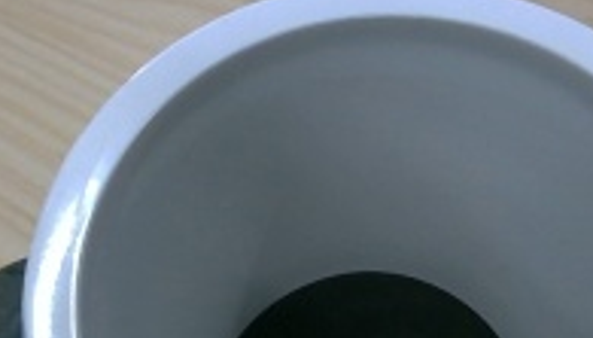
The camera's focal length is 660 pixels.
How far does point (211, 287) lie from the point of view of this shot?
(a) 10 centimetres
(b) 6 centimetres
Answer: (a)
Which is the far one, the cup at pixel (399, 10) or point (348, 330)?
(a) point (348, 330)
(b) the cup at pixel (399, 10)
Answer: (a)
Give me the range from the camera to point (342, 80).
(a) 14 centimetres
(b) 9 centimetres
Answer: (b)
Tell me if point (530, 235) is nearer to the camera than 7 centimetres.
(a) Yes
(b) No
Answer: (b)
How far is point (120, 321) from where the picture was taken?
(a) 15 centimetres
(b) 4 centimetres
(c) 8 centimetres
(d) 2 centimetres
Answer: (c)
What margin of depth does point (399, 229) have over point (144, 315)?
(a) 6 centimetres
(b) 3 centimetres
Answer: (b)
